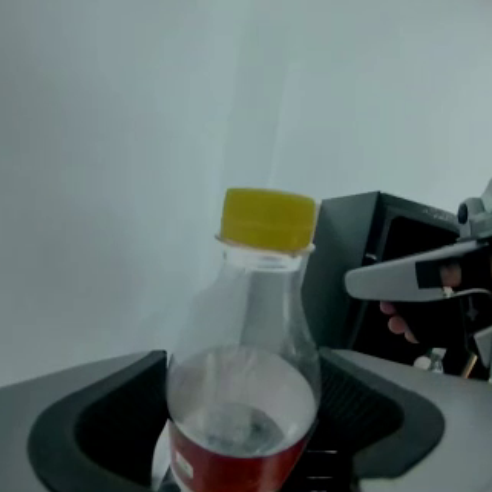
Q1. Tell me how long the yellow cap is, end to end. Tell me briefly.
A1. Roughly 27 millimeters.

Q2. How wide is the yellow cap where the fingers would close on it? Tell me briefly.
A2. About 16 millimeters, judging by the image.

